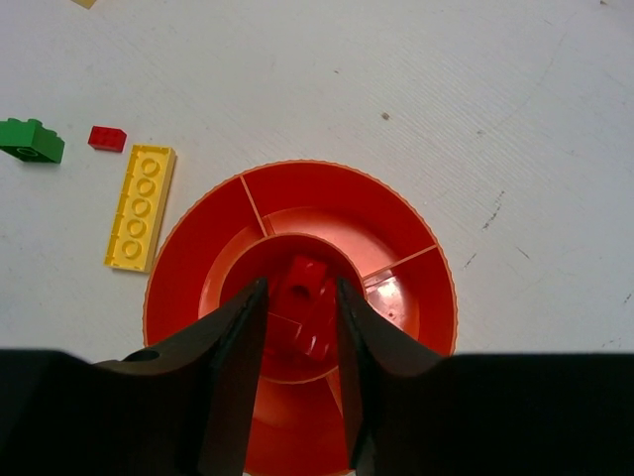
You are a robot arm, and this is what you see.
**Is the small red lego at (x=104, y=138) farther from the right or left edge of the photo?**
right

**If the small red lego at (x=104, y=138) slid sideways at a constant speed, which way, left or right, would get it out of the photo later?**
right

